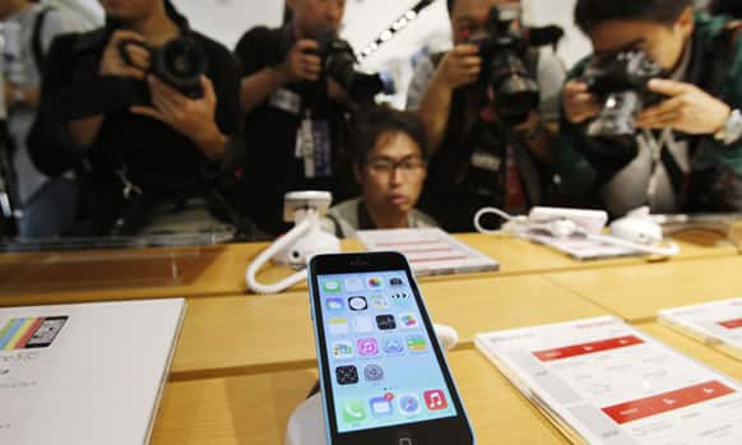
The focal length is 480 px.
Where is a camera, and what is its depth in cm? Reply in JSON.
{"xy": [511, 63], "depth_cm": 87.3}
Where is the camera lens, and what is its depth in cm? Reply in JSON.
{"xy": [181, 65], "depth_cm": 82.5}
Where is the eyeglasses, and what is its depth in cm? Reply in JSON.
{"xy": [395, 165], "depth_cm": 93.7}
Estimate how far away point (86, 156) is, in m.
0.84
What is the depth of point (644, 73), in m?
0.93
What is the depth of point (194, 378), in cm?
42.9
